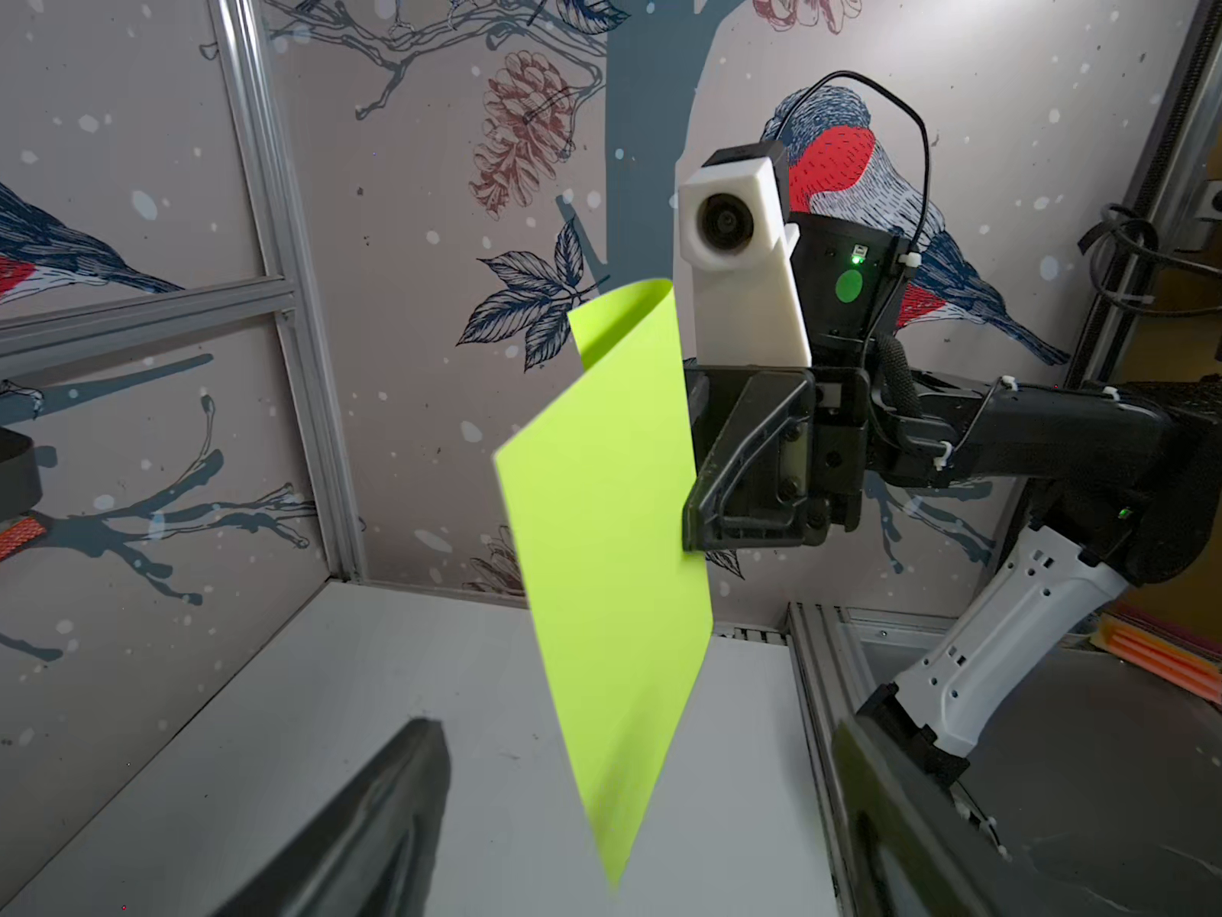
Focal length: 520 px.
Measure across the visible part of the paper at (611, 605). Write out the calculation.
Real size: about 13.3 cm
Edges: (576, 311), (638, 832)
Apparent size = sqrt((638 - 576)^2 + (832 - 311)^2) = 525 px
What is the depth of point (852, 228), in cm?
25.7
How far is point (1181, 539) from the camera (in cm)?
37.5
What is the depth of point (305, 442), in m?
0.75
